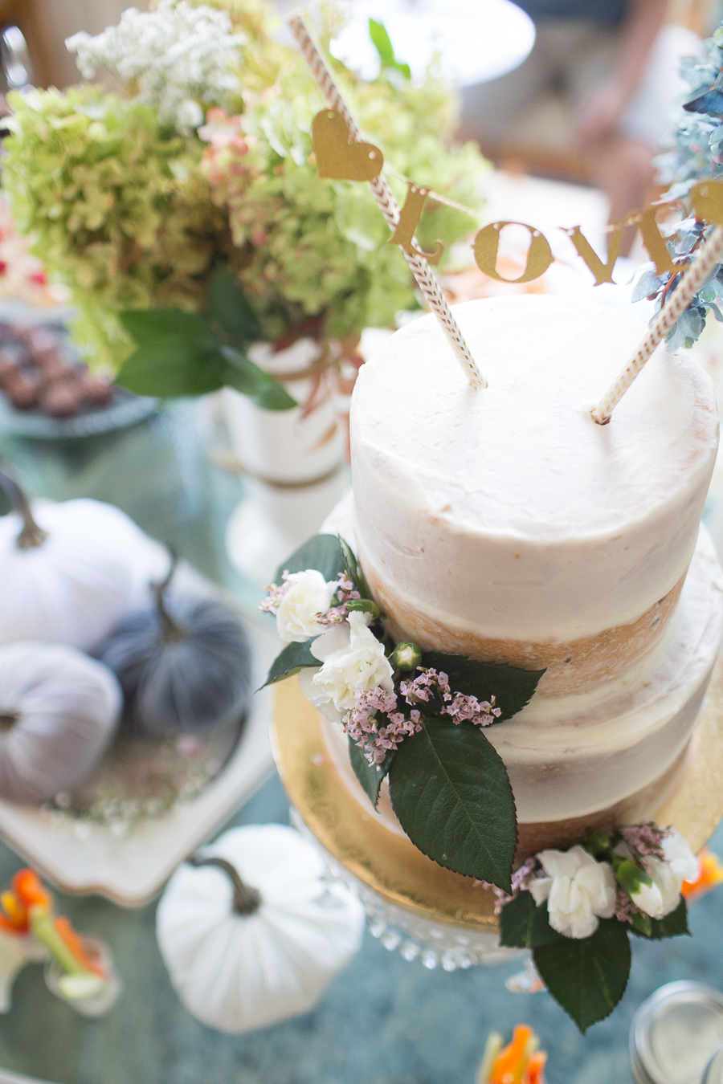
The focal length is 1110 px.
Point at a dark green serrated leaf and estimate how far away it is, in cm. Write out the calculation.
Location: (456, 801)
Endpoints: (424, 719), (504, 890)
Span in pixels = sqrt((504 - 424)^2 + (890 - 719)^2) = 189 px
Physical span: about 7.2 cm
Depth = focal length * physical span / span in pixels = 1110 * 7.2 / 189 = 42.3 cm
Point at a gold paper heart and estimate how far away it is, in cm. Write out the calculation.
Location: (343, 151)
Endpoints: (313, 121), (373, 179)
Span in pixels = sqrt((373 - 313)^2 + (179 - 121)^2) = 83 px
Physical span: about 2.8 cm
Depth = focal length * physical span / span in pixels = 1110 * 2.8 / 83 = 37.4 cm
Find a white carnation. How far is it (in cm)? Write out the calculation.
Location: (346, 666)
Endpoints: (319, 709), (369, 618)
Span in pixels = sqrt((369 - 319)^2 + (709 - 618)^2) = 104 px
Physical span: about 4.0 cm
Depth = focal length * physical span / span in pixels = 1110 * 4.0 / 104 = 42.7 cm
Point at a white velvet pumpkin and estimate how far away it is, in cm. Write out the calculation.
Location: (263, 939)
Endpoints: (186, 1006), (323, 861)
Span in pixels = sqrt((323 - 186)^2 + (1006 - 861)^2) = 199 px
Physical span: about 10.8 cm
Depth = focal length * physical span / span in pixels = 1110 * 10.8 / 199 = 60.2 cm
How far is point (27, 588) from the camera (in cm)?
71.1
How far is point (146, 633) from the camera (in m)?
0.729
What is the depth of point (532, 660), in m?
0.417
